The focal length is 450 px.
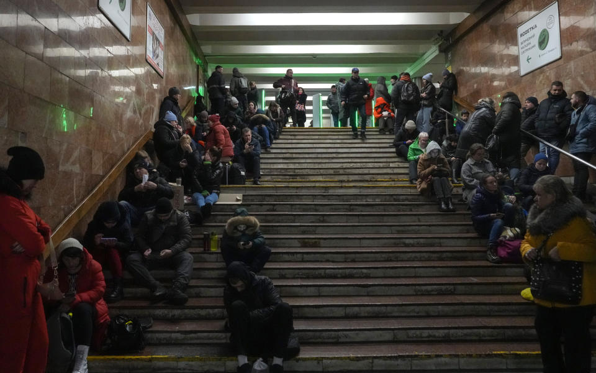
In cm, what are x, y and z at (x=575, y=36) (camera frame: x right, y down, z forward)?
(490, -265, 800)

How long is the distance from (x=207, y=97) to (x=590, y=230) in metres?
14.1

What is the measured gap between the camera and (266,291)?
4.38 m

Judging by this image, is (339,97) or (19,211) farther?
(339,97)

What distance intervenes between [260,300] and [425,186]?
4277 mm

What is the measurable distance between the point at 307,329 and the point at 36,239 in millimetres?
2739

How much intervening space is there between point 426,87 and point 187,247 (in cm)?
772

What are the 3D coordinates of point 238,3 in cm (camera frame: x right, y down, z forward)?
(-152, -469, 1162)

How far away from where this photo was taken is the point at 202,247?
6.30 meters

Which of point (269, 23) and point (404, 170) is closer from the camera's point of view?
point (404, 170)

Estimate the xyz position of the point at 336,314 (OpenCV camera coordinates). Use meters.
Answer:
(0.43, 1.40, 4.99)

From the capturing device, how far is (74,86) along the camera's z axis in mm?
5340

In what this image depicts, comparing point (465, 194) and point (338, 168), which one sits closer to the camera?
point (465, 194)

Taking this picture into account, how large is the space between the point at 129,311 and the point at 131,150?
10.0ft

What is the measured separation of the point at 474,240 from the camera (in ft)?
21.1

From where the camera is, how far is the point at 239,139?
9461 mm

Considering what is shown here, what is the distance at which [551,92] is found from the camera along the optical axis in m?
7.61

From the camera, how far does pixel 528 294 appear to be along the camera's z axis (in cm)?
466

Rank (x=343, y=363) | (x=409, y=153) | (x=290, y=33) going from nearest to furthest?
1. (x=343, y=363)
2. (x=409, y=153)
3. (x=290, y=33)

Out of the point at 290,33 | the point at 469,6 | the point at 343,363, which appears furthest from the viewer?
the point at 290,33

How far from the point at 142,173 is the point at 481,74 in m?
9.08

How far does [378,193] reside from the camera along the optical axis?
786cm

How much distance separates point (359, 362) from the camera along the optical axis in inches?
165
